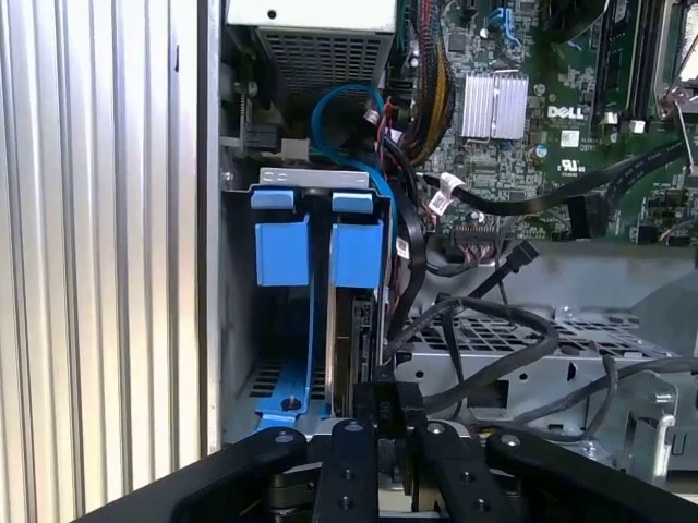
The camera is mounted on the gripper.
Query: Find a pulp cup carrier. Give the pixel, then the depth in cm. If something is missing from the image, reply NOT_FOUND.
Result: NOT_FOUND
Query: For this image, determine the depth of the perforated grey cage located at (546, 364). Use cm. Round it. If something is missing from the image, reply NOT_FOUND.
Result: 25 centimetres.
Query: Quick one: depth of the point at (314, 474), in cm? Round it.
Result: 11 centimetres.
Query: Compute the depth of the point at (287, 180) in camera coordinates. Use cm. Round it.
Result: 17 centimetres.
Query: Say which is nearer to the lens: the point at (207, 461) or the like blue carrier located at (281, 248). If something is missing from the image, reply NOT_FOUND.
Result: The point at (207, 461).
